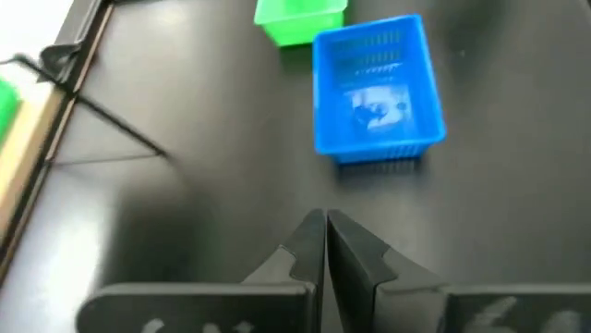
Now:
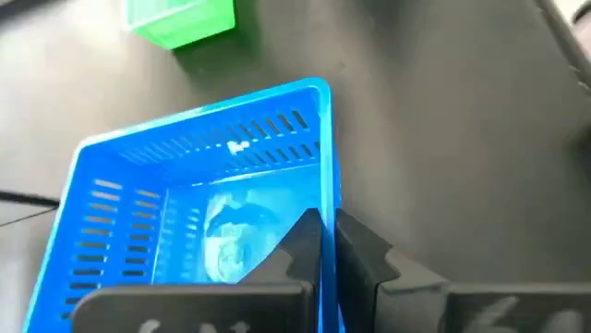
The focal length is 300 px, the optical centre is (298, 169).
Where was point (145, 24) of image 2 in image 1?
[273, 22]
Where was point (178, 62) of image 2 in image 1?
[281, 58]
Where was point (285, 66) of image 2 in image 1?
hidden
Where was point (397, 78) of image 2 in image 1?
[473, 100]
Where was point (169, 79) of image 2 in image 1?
[276, 68]
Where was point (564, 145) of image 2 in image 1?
out of view
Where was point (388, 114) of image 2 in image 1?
[461, 126]
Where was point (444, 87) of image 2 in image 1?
[512, 114]
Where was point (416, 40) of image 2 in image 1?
[493, 73]
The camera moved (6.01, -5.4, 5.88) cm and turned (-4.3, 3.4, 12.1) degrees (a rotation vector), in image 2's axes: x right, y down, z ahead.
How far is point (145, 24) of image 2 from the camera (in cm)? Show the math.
Same point in image 1: (273, 22)
Lens distortion: small
With the camera's turn undone = (273, 22) rotated by (4.3, -3.4, -12.1) degrees = (219, 2)
Shift in x = 219 − 145 = 74 px
Pixels from centre = 219 − 298 = -79 px
Depth = (focal length × move right − pixels from centre × move ahead) ÷ shift = (300 × 6.01 − (-79) × 5.88) ÷ 74 = (1803 − (-464.52)) ÷ 74 = 2267.52 ÷ 74 = 30.6 cm
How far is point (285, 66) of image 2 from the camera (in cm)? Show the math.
Same point in image 1: hidden, so can't triangulate
Depth by eye ≈ 30.1 cm
